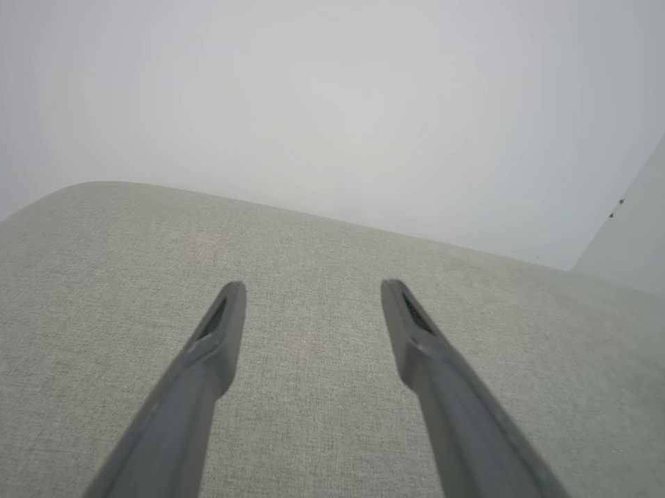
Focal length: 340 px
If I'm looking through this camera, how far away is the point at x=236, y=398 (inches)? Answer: Roughly 9.3 in
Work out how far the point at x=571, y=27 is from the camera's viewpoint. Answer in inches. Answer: Roughly 22.7 in
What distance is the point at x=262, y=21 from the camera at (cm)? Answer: Roughly 54.0 cm
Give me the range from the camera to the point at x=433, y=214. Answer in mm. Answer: Roughly 750 mm
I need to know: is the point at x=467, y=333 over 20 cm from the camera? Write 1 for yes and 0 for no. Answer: 1
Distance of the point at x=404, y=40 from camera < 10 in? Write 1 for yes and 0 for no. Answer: 0
